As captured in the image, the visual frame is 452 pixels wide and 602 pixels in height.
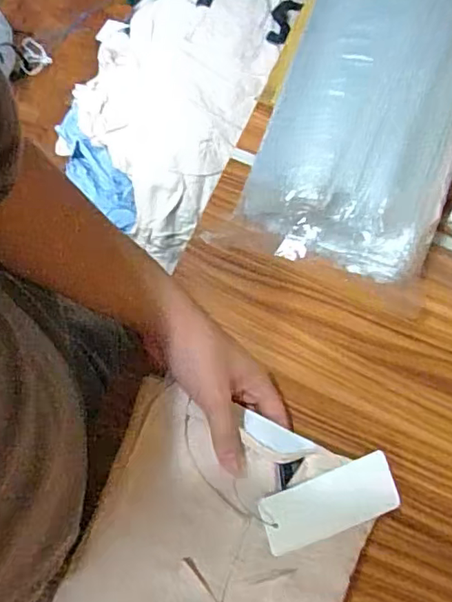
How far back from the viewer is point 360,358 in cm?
51.8

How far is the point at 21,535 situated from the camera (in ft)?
1.056

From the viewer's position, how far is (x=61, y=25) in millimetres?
1522

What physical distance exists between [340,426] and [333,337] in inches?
3.16

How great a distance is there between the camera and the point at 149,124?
85.4 centimetres

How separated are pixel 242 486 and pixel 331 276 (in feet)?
0.681

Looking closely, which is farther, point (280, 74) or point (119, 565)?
point (280, 74)

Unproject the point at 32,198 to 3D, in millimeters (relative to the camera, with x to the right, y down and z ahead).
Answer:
(-136, -72, 373)

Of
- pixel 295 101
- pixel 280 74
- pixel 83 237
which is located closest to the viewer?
pixel 83 237

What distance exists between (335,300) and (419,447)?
14.9 centimetres

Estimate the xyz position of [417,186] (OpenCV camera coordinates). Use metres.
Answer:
(0.160, -0.097, 0.470)

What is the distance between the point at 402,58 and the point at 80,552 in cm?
49.1

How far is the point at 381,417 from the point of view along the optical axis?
510mm

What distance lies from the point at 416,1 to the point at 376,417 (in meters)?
0.372

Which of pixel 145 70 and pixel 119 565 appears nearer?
pixel 119 565

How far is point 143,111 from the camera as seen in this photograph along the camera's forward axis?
848mm

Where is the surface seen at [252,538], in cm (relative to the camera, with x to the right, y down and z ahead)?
(2.0, 18.8, 44.5)

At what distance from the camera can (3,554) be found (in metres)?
0.307

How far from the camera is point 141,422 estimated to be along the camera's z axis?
455 millimetres

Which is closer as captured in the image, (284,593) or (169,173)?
(284,593)

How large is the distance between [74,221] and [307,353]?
24.9 centimetres

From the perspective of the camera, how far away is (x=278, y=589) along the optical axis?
0.441m

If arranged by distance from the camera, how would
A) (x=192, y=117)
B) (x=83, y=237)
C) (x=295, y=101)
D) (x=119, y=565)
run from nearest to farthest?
(x=83, y=237)
(x=119, y=565)
(x=295, y=101)
(x=192, y=117)
